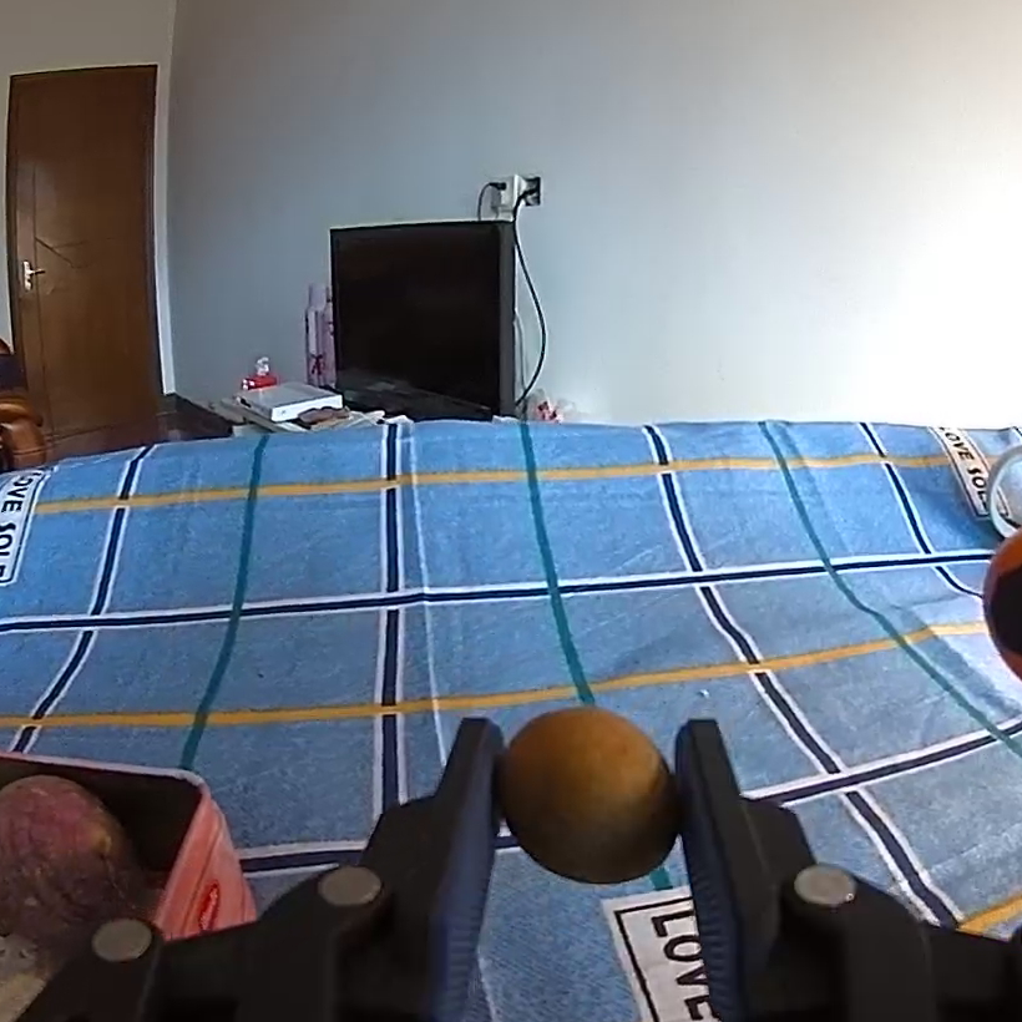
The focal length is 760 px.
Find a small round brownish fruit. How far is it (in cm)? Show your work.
Pixel: (585, 790)
Edge pixels: (515, 837), (661, 757)
Size in the image = √((661 - 515)² + (837 - 757)²) = 166 px
Real size ≈ 2.4 cm
Distance = focal length × real size / size in the image = 760 × 2.4 / 166 = 11.0 cm
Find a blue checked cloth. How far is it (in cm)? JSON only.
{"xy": [287, 617], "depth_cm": 34.0}
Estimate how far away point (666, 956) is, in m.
0.19
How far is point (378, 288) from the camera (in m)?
1.88
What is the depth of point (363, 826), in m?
0.23
